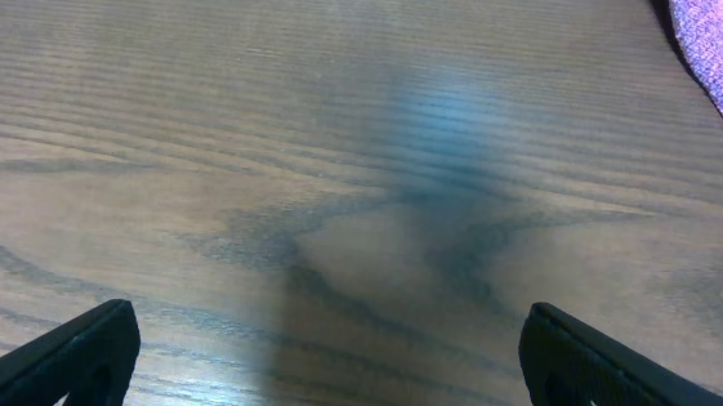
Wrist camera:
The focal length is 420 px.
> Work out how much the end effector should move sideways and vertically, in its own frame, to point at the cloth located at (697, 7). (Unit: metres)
right: 0.222 meters, then up: 0.053 meters
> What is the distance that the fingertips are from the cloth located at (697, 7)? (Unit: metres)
0.301 meters
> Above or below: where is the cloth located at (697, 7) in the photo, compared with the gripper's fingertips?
above
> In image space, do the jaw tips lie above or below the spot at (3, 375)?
above
